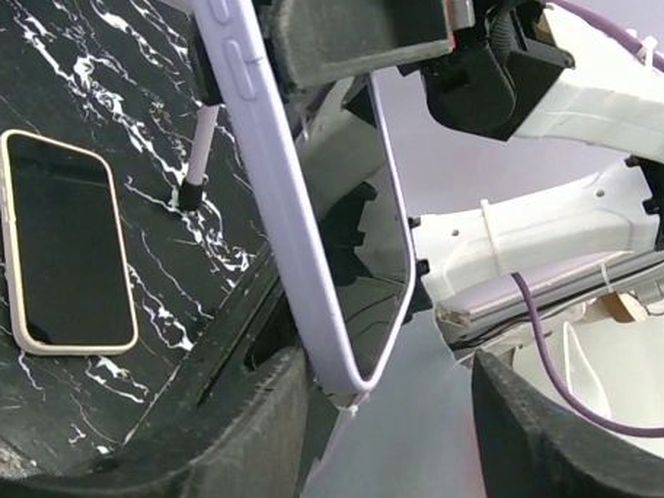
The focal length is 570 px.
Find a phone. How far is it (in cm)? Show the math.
Pixel: (72, 302)
Opposite edges: (5, 248), (120, 236)
Apparent span = sqrt((120 - 5)**2 + (248 - 236)**2) = 116 px
Real span ~ 7.8 cm
Depth = focal length * real span / apparent span = 570 * 7.8 / 116 = 38.3 cm
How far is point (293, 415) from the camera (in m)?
0.12
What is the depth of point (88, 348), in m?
0.35
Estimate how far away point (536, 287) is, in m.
0.81
